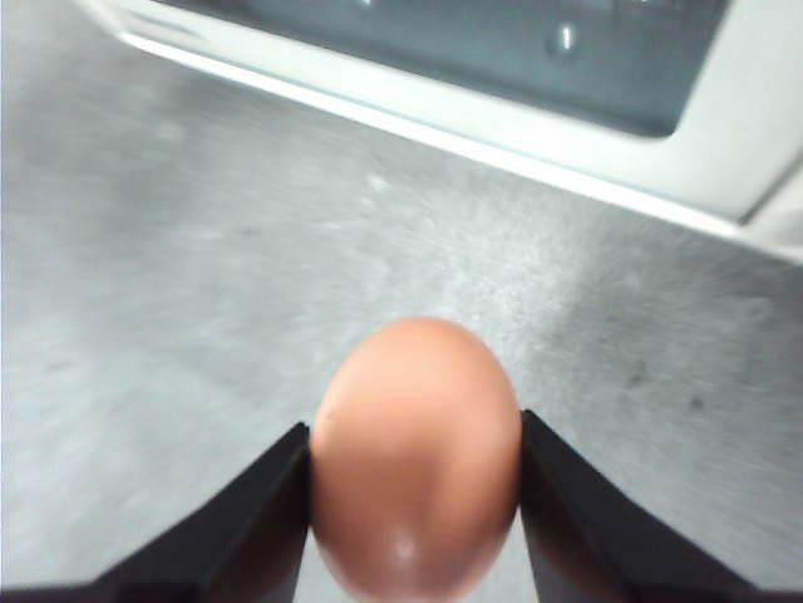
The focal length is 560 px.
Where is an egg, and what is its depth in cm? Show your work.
Location: (417, 439)
Edges: (311, 460), (520, 460)
Apparent span = 520 - 311 = 209 px
Physical span ≈ 3.8 cm
Distance from the camera = focal length · physical span / apparent span = 560 · 3.8 / 209 = 10.2 cm
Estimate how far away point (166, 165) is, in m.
0.306
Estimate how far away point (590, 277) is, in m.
0.245
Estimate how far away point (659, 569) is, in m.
0.069
